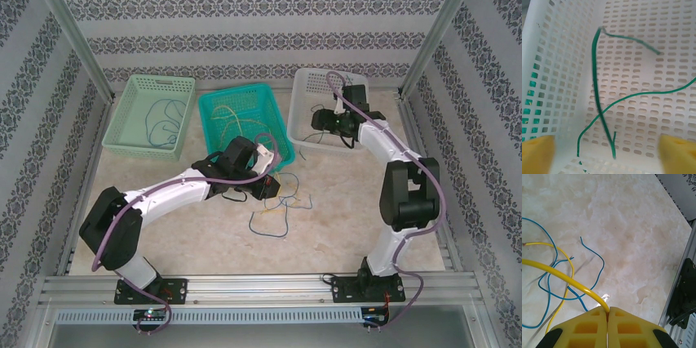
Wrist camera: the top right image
Operator: I'm the arm. In my wrist camera, how far is the white basket at (x=551, y=72) above or below where I'm pointing?
Robot: Up: 12 mm
Operator: What's the lateral misalignment of the white basket at (x=551, y=72) relative to the jaws?
Robot: Left: 69 mm
Operator: Along the approach direction, how far is the white basket at (x=551, y=72) past the fingertips?
Robot: 104 mm
